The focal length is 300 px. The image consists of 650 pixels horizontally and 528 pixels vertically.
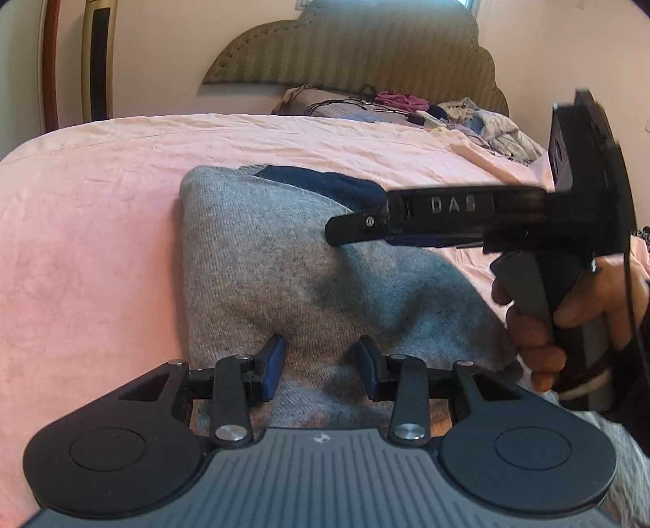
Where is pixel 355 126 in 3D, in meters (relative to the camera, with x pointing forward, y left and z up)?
(0.622, -0.079, 0.320)

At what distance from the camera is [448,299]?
173 mm

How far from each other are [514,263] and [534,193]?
45 millimetres

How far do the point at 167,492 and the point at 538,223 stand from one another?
166 mm

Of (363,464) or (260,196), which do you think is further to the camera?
(260,196)

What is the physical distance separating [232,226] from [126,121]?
1.723 ft

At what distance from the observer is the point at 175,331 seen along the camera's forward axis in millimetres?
163

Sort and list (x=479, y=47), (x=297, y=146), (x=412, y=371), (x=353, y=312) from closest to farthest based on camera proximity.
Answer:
(x=412, y=371)
(x=353, y=312)
(x=297, y=146)
(x=479, y=47)

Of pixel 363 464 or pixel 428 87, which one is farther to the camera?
pixel 428 87

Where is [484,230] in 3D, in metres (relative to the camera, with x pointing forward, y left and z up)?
(0.128, -0.078, 0.018)

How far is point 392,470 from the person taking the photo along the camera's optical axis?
4.8 cm

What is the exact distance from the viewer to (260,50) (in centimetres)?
104.3

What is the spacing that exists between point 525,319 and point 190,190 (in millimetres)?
255

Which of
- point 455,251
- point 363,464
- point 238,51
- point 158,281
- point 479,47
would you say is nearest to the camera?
point 363,464

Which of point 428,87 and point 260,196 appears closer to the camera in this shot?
point 260,196

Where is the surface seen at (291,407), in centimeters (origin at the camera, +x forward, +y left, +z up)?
(12.5, 1.2, -6.2)

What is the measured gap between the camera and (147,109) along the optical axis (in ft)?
3.39

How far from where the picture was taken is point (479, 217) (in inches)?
4.79

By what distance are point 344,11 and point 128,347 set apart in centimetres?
153.0

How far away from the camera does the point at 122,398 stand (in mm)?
67

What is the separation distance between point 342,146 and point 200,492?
1.637 ft

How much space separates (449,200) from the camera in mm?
127

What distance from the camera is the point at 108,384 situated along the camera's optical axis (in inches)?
4.93
